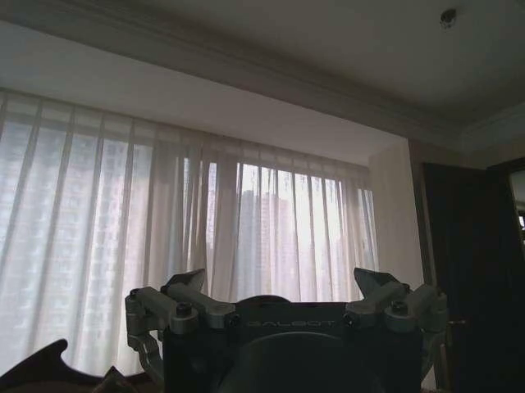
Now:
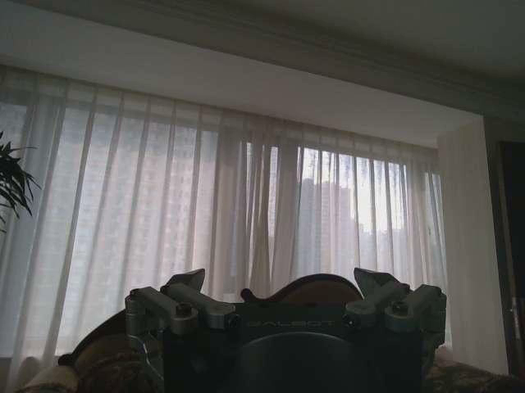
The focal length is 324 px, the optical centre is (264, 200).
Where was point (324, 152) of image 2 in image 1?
[263, 169]
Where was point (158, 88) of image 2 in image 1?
[84, 95]
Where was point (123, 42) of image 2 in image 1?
[39, 43]
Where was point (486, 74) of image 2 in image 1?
[410, 100]
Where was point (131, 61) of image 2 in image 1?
[50, 65]
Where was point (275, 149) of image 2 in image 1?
[213, 165]
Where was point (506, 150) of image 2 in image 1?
[428, 170]
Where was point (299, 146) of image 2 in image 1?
[238, 163]
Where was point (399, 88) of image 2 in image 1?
[335, 109]
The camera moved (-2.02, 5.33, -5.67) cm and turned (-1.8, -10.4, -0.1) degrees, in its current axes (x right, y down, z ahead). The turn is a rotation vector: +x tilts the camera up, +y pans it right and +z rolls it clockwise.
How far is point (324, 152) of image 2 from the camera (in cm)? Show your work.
Same point in image 1: (263, 169)
Lens distortion: small
Without the rotation = (263, 169) rotated by (1.8, 10.4, 0.1) degrees = (323, 158)
Shift in y = 158 - 152 = 6 px, too small to triangulate
Depth by eye ≈ 291.3 cm
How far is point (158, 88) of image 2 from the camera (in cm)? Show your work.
Same point in image 1: (84, 95)
Lens distortion: small
Without the rotation = (84, 95) rotated by (1.8, 10.4, 0.1) degrees = (153, 92)
Shift in x = 153 - 158 = -5 px, too small to triangulate
Depth by eye ≈ 224.4 cm
